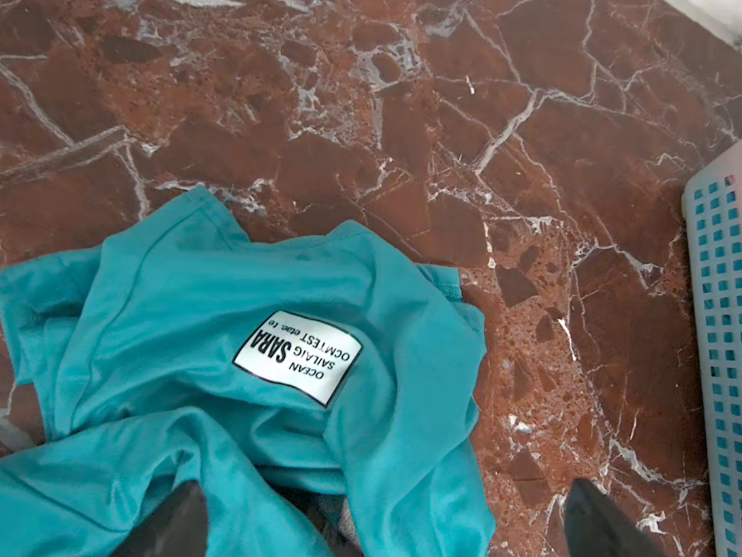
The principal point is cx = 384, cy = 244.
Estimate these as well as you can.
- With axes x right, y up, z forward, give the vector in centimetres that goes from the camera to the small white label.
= [-4.0, -4.4, 20.2]
